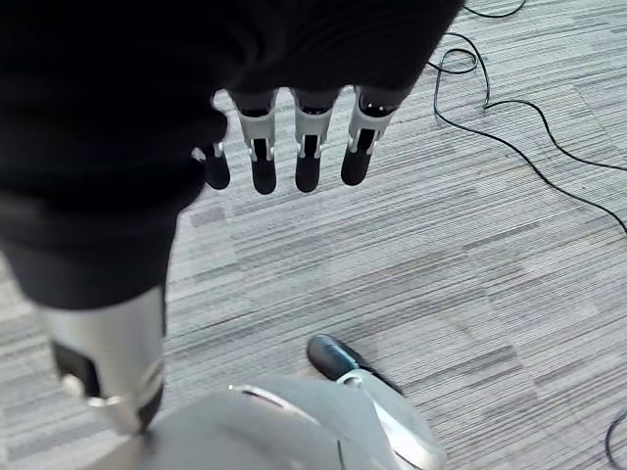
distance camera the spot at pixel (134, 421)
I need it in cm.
11.0
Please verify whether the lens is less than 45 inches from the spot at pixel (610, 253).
yes
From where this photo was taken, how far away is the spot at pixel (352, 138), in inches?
6.0
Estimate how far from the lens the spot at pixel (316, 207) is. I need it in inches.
24.1
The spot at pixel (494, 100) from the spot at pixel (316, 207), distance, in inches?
19.4
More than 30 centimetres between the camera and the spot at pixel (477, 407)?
yes
